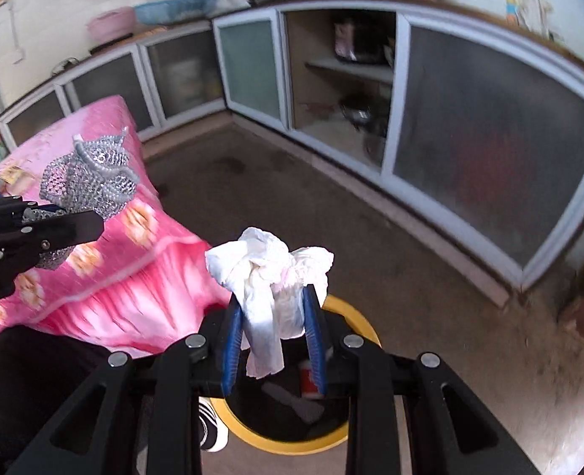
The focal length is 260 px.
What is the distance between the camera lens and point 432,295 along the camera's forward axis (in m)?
0.70

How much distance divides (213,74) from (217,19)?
1.229 feet

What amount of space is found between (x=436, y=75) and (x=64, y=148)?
855mm

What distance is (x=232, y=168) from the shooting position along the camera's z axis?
3.901 ft

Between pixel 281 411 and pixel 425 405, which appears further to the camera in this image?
pixel 281 411

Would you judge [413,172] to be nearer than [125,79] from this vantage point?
Yes

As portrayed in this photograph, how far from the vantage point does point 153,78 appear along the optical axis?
108.7 centimetres

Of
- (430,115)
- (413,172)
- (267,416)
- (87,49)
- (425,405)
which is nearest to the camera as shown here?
(425,405)

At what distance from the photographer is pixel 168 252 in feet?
0.97

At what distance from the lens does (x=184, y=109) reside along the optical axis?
4.432 feet

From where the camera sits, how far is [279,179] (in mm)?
1104

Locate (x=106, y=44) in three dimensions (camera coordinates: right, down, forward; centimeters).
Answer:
(-101.1, -106.4, 84.9)

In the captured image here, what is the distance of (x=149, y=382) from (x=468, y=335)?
0.82m

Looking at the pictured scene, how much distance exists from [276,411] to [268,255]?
0.43 m

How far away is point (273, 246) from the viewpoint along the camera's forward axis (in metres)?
0.12

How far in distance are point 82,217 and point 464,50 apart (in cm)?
71.3

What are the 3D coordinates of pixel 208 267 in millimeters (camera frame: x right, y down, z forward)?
(-39, 14, 117)

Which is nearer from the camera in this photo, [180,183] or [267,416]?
[267,416]

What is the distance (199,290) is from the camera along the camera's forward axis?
395mm

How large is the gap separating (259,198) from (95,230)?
923mm

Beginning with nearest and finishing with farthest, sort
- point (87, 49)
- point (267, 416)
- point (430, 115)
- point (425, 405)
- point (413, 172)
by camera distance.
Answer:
1. point (425, 405)
2. point (267, 416)
3. point (430, 115)
4. point (413, 172)
5. point (87, 49)

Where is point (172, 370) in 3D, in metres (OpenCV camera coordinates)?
(-0.034, 0.039, 0.063)

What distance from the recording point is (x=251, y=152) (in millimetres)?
1274
